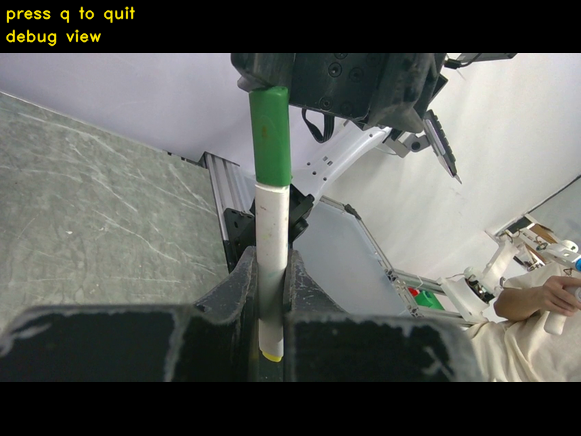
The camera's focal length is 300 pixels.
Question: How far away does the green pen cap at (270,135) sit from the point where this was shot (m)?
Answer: about 0.09 m

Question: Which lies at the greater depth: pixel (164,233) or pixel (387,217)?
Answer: pixel (387,217)

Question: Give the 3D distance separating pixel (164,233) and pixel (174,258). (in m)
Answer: about 0.05 m

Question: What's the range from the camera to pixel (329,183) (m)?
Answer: about 0.45 m

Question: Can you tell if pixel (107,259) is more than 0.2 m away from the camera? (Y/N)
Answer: Y

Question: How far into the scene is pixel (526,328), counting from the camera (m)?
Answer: about 0.89 m

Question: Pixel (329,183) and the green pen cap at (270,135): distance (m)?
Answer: about 0.37 m

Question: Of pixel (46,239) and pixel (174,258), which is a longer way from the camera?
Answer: pixel (174,258)

